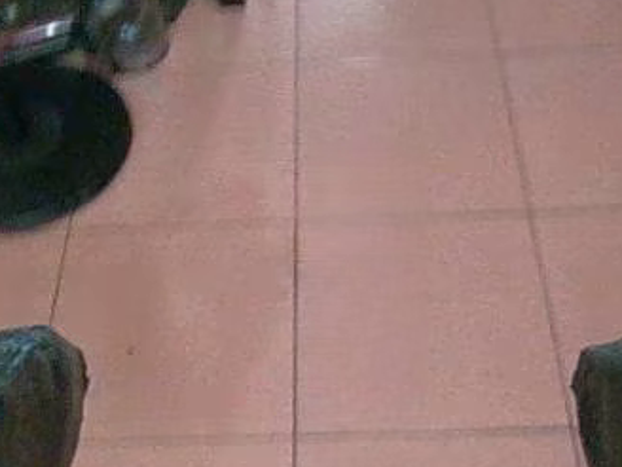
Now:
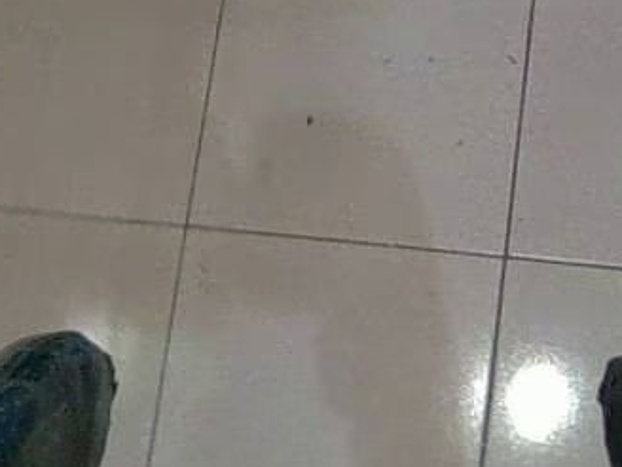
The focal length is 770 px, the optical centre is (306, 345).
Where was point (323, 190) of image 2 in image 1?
[143, 404]
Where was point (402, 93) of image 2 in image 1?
[203, 326]
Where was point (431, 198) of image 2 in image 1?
[230, 400]
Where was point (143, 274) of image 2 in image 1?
out of view
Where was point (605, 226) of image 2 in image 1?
[369, 406]
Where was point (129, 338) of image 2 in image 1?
out of view
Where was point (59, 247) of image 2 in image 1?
out of view
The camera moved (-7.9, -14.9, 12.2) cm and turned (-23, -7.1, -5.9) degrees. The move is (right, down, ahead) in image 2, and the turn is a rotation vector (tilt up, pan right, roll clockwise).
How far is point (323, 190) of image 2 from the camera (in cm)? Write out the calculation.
Match in image 1: (143, 404)
Lens distortion: small
With the camera's turn undone = (143, 404) rotated by (23, 7.1, 5.9) degrees = (247, 74)
Shift in y = 74 - 190 = -116 px
Pixels from centre = 74 - 345 = -271 px
Depth = (focal length × move down - pixels from centre × move ahead) / shift = (770 × (-14.9) - (-271) × 12.2) / (-116) = (-11473 - (-3306.2)) / (-116) = -8166.8 / (-116) = 70.4 cm
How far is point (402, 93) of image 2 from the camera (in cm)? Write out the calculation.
Match in image 1: (203, 326)
Lens distortion: small
With the camera's turn undone = (203, 326) rotated by (23, 7.1, 5.9) degrees = (315, -9)
Shift in y = -9 - 93 = -102 px
Pixels from centre = -9 - 345 = -354 px
Depth = (focal length × move down - pixels from centre × move ahead) / shift = (770 × (-14.9) - (-354) × 12.2) / (-102) = (-11473 - (-4318.8)) / (-102) = -7154.2 / (-102) = 70.1 cm
